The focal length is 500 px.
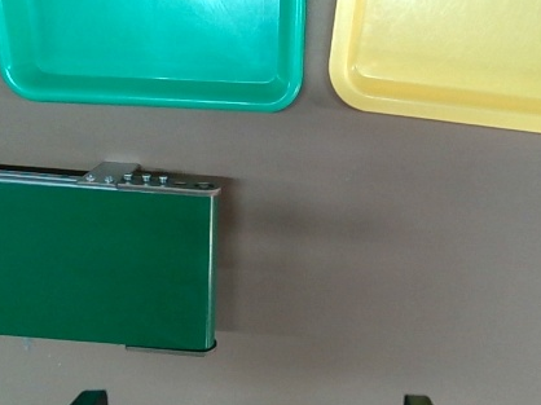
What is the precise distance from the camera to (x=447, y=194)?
0.462m

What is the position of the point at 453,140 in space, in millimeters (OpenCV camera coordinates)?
(164, -56, 444)

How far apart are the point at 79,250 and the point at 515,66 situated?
0.402 m

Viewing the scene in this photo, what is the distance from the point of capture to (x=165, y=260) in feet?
1.413

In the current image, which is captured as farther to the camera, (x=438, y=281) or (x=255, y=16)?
(x=438, y=281)

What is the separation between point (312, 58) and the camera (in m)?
0.430

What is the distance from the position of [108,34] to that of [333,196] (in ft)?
0.793

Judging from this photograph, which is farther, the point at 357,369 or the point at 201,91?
the point at 357,369

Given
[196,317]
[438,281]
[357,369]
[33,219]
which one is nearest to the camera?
[33,219]

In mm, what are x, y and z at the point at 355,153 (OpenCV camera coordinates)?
(77, -44, 455)

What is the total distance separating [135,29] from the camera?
0.434 meters

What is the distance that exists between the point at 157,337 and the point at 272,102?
23.3 cm

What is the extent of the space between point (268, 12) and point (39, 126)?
232 millimetres

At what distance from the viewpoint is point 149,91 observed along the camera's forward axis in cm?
43.5

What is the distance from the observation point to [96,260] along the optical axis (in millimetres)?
432

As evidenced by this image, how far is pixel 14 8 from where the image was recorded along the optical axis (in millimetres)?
424

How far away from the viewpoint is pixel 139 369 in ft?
1.815
